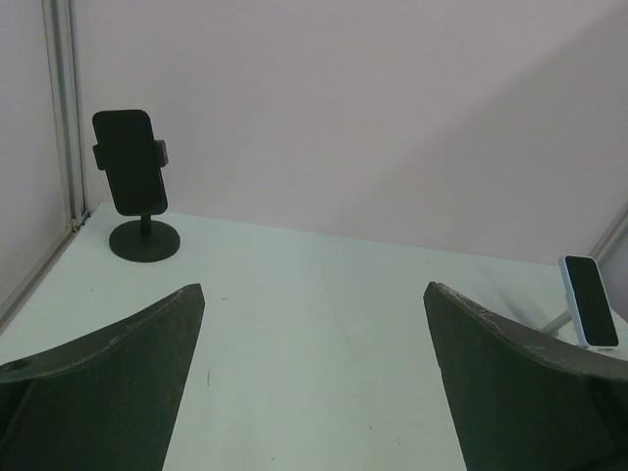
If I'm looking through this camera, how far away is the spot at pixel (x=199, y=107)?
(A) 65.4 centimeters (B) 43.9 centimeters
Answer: (A) 65.4 centimeters
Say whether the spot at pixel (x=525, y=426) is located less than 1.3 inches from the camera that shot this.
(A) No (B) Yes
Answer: (A) No
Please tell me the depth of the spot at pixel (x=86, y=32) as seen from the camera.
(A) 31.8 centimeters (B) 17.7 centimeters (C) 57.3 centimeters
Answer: (C) 57.3 centimeters
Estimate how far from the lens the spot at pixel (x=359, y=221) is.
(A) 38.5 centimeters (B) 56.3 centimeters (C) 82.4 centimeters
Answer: (C) 82.4 centimeters
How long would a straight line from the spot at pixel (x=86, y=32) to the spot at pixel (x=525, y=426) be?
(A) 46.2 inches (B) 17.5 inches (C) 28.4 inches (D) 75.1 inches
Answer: (C) 28.4 inches
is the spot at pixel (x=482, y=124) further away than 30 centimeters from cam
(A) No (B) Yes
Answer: (B) Yes
